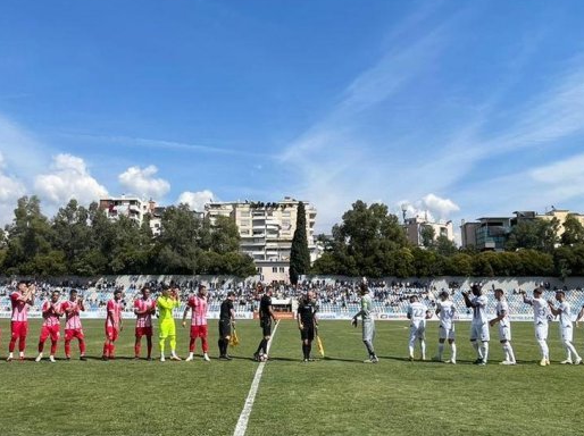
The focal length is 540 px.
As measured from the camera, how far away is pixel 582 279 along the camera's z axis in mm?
64545

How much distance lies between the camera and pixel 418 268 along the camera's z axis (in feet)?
222

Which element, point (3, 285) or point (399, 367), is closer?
point (399, 367)

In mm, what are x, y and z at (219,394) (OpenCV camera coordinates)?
(-1376, 3388, 10259)

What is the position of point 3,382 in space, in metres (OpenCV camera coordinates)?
(-6.26, 3.59, 11.76)

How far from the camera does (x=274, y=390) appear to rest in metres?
10.8

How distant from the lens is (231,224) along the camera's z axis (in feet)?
245

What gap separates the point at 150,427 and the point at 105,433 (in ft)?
2.03

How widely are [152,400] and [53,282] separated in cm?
6755

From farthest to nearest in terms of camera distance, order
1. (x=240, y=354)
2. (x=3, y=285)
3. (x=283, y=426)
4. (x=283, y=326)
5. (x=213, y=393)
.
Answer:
(x=3, y=285), (x=283, y=326), (x=240, y=354), (x=213, y=393), (x=283, y=426)

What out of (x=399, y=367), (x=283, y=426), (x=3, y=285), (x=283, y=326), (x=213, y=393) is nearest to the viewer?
(x=283, y=426)

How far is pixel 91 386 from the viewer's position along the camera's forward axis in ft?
36.7

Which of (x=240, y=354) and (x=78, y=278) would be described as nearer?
(x=240, y=354)

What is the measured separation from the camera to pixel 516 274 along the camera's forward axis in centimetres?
6721

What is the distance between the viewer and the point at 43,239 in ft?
247

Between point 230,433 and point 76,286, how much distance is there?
214ft

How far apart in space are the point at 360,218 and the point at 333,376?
60971 mm

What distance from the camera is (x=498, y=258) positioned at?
221 ft

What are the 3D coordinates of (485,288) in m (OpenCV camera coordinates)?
(23.02, 8.51, 63.29)

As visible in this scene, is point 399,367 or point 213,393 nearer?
point 213,393

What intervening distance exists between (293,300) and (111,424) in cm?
3666

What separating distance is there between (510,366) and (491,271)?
183ft

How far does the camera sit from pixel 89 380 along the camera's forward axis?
1192cm
